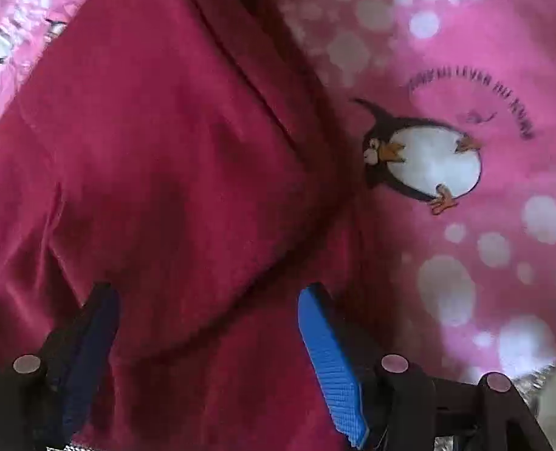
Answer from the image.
Say the depth of the surface at [39, 39]. Measure in inches. No need to be exact. Answer: 11
The surface at [5, 7] or the surface at [266, 187], which one's closer? Answer: surface at [266, 187]
How far does the surface at [334, 388] sit from the surface at [266, 187]? Measure in inches. No need to be exact. Answer: 3
The surface at [137, 377] vs the surface at [482, 61]: is the first one nearer the camera? (yes/no) Answer: No
